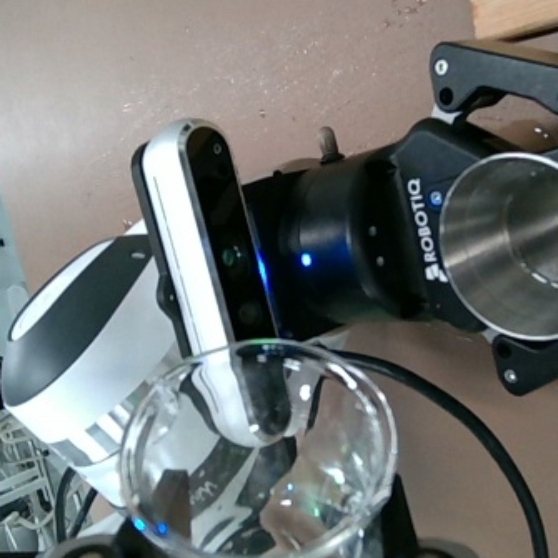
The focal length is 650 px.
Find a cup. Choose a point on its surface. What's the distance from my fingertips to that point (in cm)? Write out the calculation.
Where the fingertips would meet: pixel (280, 507), depth ≈ 16.4 cm
Cup: pixel (260, 445), depth ≈ 16.8 cm
Ahead = object depth − fingertip depth = 16.8 − 16.4 = 0.4 cm
Right of the fingertips ≈ -0.5 cm
Down from the fingertips ≈ -1.5 cm
Total distance = √(ahead² + right² + down²) = √(0.4² + (-0.5)² + (-1.5)²) = 1.6 cm
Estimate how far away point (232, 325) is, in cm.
22.9
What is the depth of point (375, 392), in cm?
15.4
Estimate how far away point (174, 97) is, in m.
0.546
